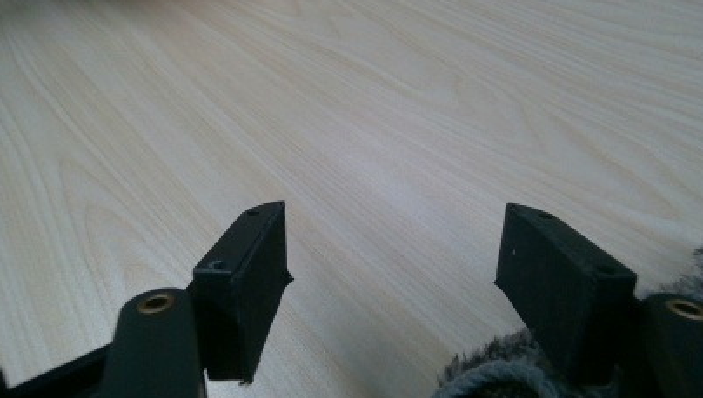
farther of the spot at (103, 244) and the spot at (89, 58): the spot at (89, 58)
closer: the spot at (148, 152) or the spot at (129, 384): the spot at (129, 384)
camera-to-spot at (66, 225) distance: 0.167 m
